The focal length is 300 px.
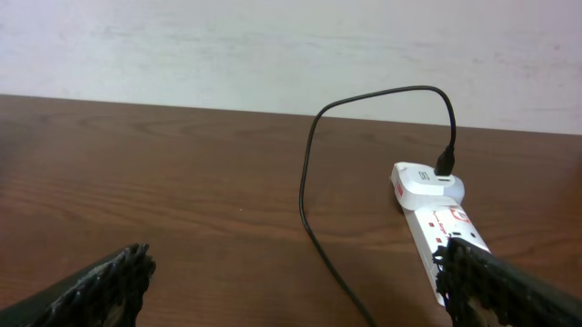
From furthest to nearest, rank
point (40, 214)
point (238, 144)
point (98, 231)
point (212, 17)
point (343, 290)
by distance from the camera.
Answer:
point (212, 17), point (238, 144), point (40, 214), point (98, 231), point (343, 290)

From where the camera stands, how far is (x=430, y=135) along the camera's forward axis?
21.35 inches

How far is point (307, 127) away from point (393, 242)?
29.7 cm

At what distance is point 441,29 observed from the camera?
20.43 inches

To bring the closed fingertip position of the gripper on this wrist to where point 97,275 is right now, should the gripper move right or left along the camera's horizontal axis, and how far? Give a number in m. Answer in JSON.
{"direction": "left", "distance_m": 0.049}

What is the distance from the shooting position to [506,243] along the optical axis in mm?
320

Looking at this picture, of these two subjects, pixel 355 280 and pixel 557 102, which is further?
pixel 557 102

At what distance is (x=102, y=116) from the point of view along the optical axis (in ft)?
1.926

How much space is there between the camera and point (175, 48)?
1.873ft

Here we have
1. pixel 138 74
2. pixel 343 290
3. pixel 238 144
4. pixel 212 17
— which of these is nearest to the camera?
pixel 343 290

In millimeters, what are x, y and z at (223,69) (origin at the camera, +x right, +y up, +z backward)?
(-129, 184, -585)

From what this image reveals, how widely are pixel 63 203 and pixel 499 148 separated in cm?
66.5

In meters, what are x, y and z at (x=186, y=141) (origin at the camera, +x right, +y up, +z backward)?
(-0.173, 0.036, -0.504)

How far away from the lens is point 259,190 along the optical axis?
39.2 centimetres

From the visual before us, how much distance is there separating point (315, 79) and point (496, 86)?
0.349 metres

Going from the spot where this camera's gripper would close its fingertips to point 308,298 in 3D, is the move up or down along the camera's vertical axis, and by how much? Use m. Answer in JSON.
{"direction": "down", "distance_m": 0.086}

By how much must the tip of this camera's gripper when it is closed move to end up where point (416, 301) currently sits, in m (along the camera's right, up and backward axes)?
(0.113, -0.088, -0.165)

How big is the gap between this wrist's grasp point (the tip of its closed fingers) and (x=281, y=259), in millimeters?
210

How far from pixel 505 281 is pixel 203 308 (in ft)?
0.789

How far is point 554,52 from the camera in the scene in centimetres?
52.3

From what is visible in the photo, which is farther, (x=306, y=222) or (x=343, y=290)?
(x=306, y=222)

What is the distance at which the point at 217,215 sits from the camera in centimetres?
34.9

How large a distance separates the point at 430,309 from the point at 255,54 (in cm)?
49.3

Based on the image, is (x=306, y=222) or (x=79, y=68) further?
(x=79, y=68)

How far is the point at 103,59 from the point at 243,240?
51.9 cm

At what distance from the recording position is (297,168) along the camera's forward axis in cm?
43.8

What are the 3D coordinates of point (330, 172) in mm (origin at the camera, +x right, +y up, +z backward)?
(62, -15, -432)
